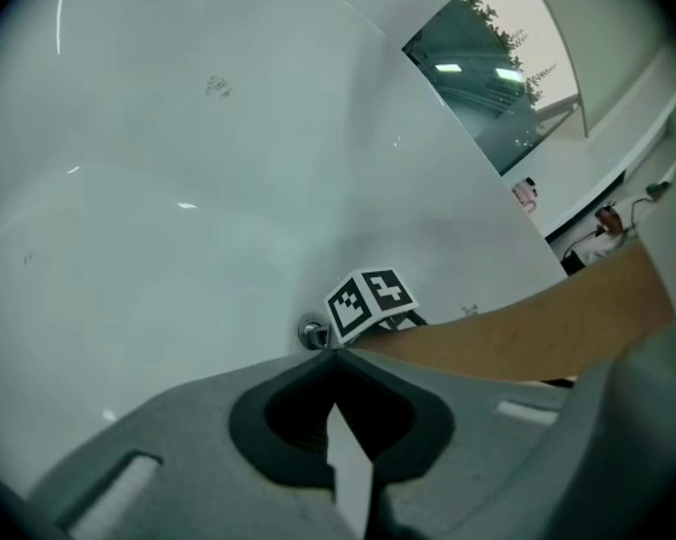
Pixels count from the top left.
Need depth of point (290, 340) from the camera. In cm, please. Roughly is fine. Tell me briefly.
Point (290, 340) appears at a camera distance of 36 centimeters.
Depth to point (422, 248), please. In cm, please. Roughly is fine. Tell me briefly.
The camera is separated from point (422, 248) by 36 centimeters.
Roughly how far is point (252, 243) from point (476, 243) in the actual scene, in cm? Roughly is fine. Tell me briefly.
As the crow flies, point (252, 243) to point (476, 243) is 45 centimeters.
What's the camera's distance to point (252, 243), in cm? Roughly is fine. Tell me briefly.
The estimated depth of point (252, 243) from the camera is 34 centimeters.
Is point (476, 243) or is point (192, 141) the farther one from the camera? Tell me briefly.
For point (476, 243) versus point (192, 141), the deeper object is point (476, 243).
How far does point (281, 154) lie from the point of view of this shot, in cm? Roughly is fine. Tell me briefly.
From where the picture was taken, point (281, 154) is about 27 centimeters away.
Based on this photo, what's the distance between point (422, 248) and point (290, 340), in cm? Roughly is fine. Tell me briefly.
Point (422, 248) and point (290, 340) are 33 centimeters apart.
